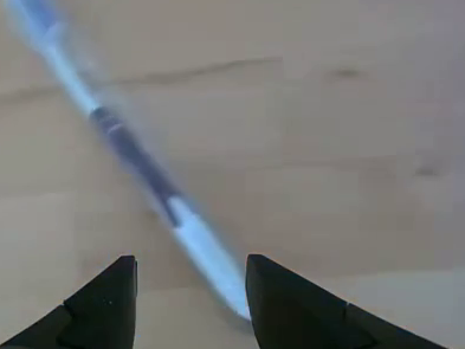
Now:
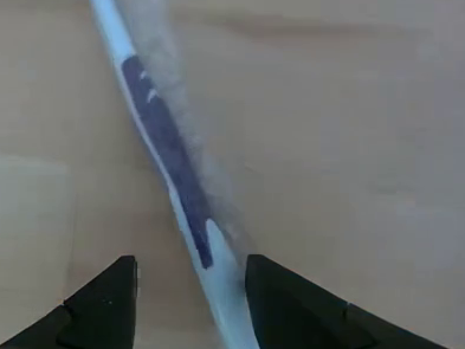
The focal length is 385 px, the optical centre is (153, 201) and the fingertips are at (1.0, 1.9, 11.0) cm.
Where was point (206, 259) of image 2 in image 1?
[177, 222]
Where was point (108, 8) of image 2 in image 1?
[75, 83]
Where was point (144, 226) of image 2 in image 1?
[135, 222]
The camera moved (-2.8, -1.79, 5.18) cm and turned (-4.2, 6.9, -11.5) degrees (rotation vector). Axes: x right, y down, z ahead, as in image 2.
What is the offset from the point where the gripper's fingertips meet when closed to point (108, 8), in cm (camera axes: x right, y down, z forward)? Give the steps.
Same point in image 1: (75, 83)
Lens distortion: small
Corrected for the turn = (75, 83) rotated by (4.2, -6.9, 11.5) degrees = (53, 29)
Disparity in x = 53 - 108 = -55 px
Pixels from centre = 53 - 153 = -100 px
Depth = (focal length × move right - pixels from centre × move ahead) / disparity = (385 × (-2.8) - (-100) × 5.18) / (-55) = (-1078 - (-518)) / (-55) = -560 / (-55) = 10.2 cm
Right of the camera = (x - centre x) × depth / focal length = (108 - 153) × 10.2 / 385 = -1.2 cm
Down from the camera = (y - centre y) × depth / focal length = (8 - 201) × 10.2 / 385 = -5.1 cm
From the fingertips = (right, down, depth) - fingertips = (-1.2, -5.1, 10.2) - (1.0, 1.9, 11.0) = (-2.2, -7.0, -0.8) cm
Would the fingertips close on that exact spot? no
